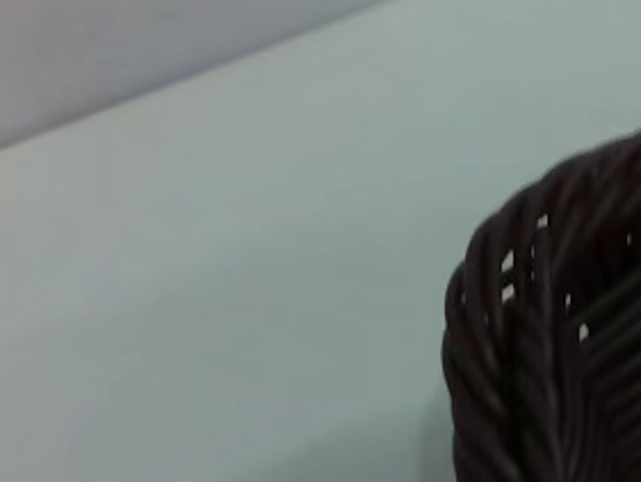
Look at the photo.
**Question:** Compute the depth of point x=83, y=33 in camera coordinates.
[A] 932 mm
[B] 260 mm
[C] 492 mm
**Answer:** C

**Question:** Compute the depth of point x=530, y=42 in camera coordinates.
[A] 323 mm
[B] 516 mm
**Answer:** B

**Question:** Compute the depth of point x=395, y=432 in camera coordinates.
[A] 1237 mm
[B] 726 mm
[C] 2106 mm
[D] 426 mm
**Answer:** D

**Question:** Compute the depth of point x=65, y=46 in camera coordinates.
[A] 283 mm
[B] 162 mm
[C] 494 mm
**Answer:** C

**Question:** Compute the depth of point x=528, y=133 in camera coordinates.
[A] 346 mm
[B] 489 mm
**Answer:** B

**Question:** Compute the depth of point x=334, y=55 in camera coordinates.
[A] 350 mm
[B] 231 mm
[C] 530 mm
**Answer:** C

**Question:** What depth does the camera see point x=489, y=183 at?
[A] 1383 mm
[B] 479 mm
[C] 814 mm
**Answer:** B

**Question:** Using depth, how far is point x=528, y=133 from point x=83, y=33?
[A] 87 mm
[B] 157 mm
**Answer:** B

